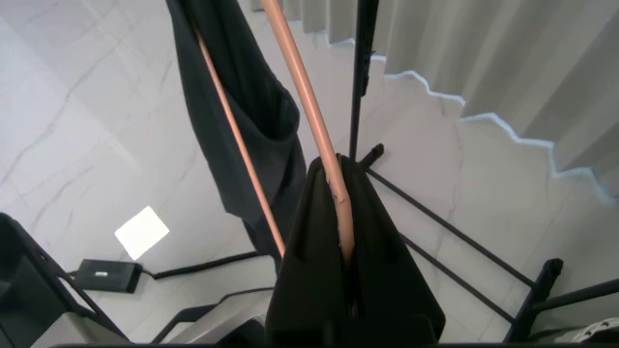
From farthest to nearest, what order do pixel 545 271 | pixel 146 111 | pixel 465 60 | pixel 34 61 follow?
pixel 34 61 > pixel 146 111 > pixel 465 60 > pixel 545 271

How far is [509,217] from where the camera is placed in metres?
1.115

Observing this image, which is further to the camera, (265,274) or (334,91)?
(334,91)

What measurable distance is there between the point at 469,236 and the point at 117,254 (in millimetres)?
1267

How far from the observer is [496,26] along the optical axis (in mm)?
1072

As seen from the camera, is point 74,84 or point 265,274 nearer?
point 265,274

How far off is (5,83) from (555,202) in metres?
2.659

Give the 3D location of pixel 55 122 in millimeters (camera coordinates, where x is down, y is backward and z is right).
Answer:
(-249, -1473, -1219)

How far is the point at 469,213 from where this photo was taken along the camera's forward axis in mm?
1135

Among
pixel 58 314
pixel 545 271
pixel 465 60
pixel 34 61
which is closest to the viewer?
pixel 58 314

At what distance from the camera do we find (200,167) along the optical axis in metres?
1.289

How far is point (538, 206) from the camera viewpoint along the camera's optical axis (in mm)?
1127

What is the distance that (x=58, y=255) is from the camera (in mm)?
1121

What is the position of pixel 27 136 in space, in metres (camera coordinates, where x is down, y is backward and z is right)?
(-0.175, -1.434, -1.320)

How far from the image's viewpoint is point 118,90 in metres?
1.554

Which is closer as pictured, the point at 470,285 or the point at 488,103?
the point at 470,285

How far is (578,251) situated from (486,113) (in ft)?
2.023

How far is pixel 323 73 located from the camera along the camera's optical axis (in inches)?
61.16

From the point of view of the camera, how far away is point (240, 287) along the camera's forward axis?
104.8cm

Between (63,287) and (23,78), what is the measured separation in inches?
74.29

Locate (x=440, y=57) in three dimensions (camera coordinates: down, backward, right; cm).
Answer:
(-48.9, -129.6, 55.6)

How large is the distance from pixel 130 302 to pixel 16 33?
1.946 metres

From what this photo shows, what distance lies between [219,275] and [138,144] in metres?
0.722
